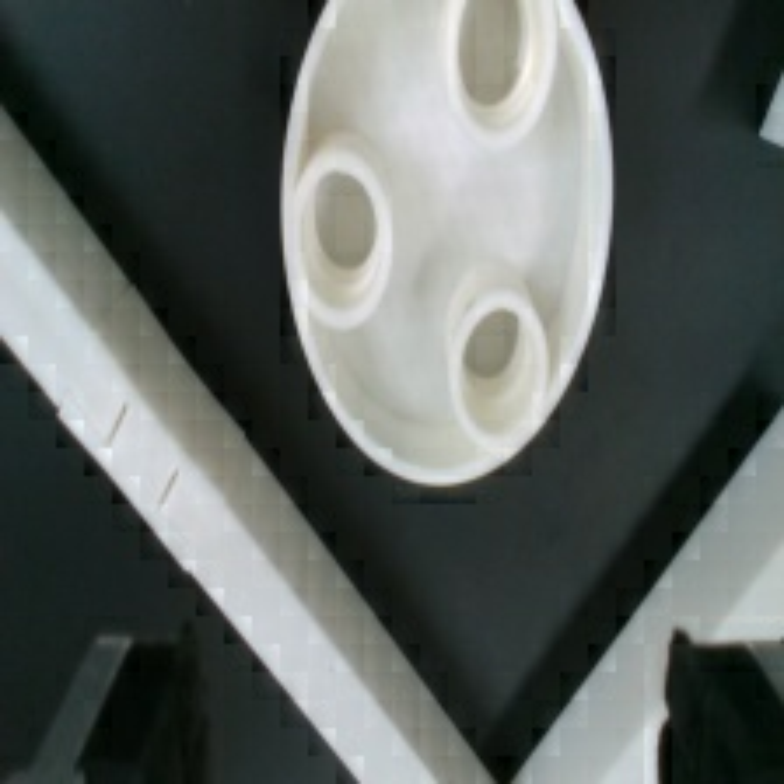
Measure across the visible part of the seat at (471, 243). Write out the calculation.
Actual size ≈ 9.9 cm
Edge pixels: (285, 243), (607, 243)
Size in the image = 607 − 285 = 322 px
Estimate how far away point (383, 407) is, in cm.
20.1
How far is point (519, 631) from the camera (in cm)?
23.9
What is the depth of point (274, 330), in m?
0.21
